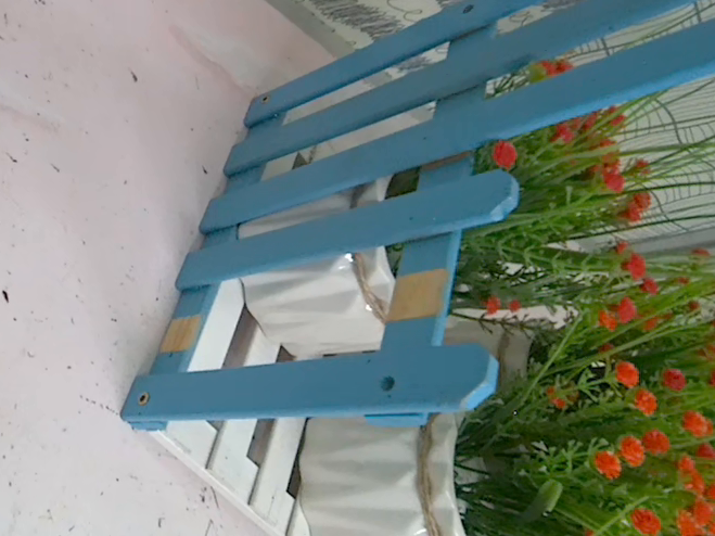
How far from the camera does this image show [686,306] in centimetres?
39.9

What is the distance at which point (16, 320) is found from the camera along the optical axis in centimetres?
28.5

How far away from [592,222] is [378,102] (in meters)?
0.104

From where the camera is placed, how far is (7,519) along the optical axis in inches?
10.57

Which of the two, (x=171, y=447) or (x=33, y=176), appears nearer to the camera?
(x=33, y=176)

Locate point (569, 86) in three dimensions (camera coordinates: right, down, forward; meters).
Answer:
(0.070, -0.062, 0.291)

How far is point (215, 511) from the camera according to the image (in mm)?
362

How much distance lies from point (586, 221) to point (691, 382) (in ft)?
0.304

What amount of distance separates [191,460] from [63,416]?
0.220 feet

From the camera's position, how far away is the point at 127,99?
360 millimetres

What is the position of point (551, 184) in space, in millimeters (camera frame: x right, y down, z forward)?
(72, -33, 330)

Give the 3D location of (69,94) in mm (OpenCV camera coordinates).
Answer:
(-139, -79, 330)

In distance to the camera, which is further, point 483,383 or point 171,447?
point 171,447

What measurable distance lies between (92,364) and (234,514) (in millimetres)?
110

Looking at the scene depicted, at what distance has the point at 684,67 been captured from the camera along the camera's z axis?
0.879 ft

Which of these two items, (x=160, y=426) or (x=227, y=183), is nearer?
(x=160, y=426)

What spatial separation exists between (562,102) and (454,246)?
2.38 inches

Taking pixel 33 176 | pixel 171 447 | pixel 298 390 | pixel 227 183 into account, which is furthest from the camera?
pixel 227 183

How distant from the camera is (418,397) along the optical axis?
0.245 meters

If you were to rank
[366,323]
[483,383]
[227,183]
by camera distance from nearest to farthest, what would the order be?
[483,383] → [366,323] → [227,183]

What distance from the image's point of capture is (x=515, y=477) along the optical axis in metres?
0.350

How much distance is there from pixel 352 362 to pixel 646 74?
0.131 m

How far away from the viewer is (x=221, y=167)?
1.353 feet
